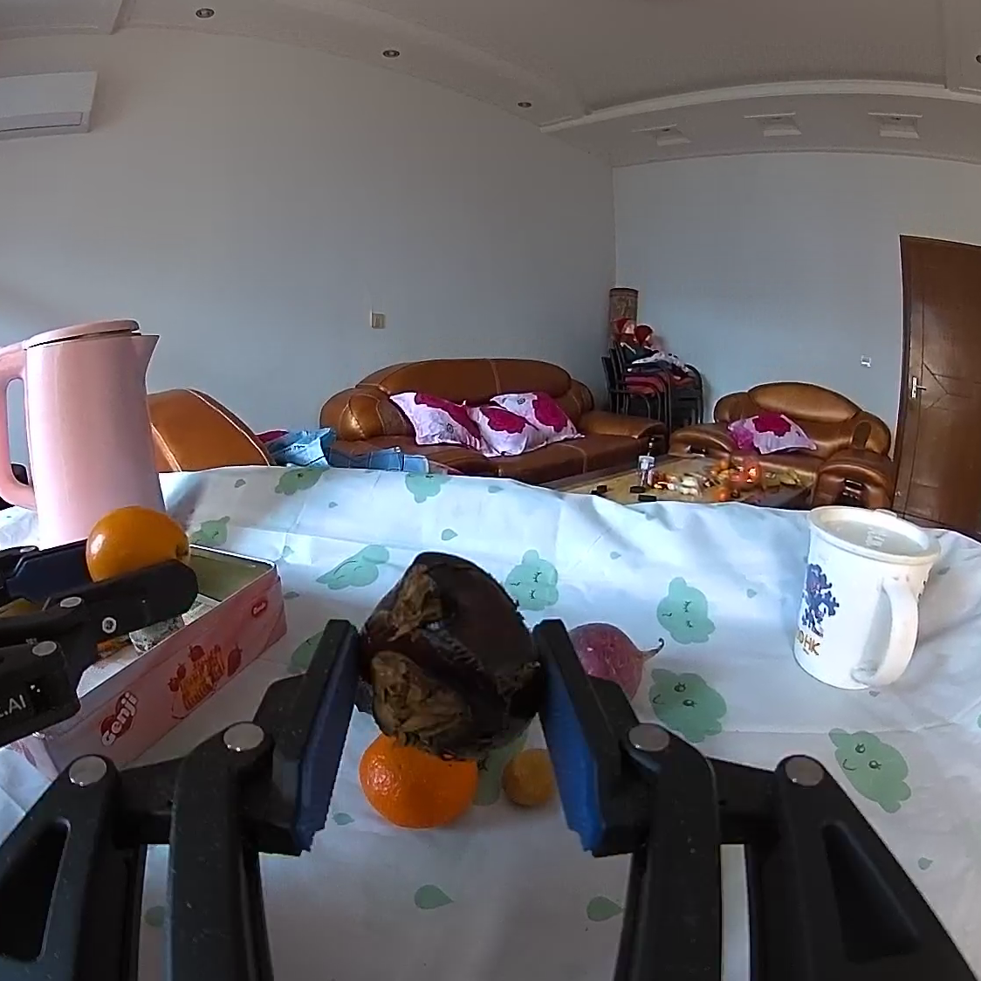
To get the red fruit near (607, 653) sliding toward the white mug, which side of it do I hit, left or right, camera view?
left
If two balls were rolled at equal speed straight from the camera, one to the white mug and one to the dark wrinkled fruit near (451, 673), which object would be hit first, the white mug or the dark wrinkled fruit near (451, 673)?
the dark wrinkled fruit
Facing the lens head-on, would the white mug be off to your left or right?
left
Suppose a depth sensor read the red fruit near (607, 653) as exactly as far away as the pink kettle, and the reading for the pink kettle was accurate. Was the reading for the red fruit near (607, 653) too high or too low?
too high
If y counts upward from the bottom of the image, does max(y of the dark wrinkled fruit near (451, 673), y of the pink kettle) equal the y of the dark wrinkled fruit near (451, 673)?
no
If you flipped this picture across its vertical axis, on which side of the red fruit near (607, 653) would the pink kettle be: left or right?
right
